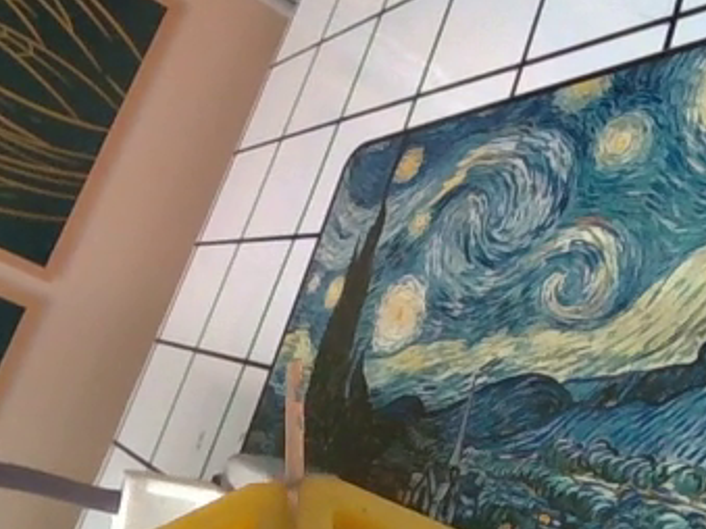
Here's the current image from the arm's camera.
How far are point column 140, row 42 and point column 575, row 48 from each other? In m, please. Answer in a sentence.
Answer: A straight line from point column 140, row 42 to point column 575, row 48 would be 0.540 m long.
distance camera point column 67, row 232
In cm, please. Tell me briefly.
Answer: The depth of point column 67, row 232 is 80.1 cm.
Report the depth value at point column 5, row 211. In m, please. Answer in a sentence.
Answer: From where the picture was taken, point column 5, row 211 is about 0.768 m away.
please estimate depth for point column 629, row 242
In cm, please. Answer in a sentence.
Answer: Seen from the camera, point column 629, row 242 lies at a depth of 23.6 cm.
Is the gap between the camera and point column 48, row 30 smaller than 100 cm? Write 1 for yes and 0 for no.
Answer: 1
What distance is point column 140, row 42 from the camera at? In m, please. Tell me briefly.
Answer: The depth of point column 140, row 42 is 0.841 m.
